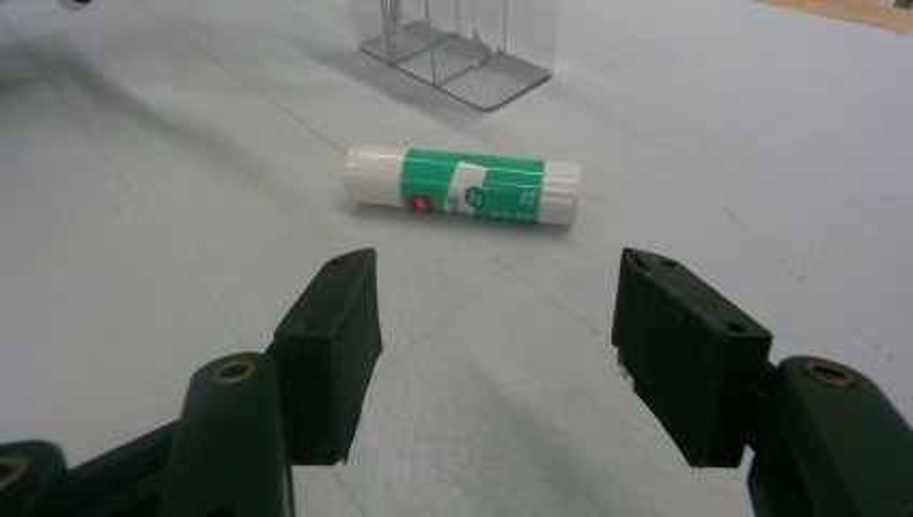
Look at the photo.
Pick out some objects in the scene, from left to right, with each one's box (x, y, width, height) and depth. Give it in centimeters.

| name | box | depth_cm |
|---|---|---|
| green white glue stick | [345, 146, 236, 80] | 18.9 |
| clear plastic organizer | [349, 0, 211, 110] | 22.9 |

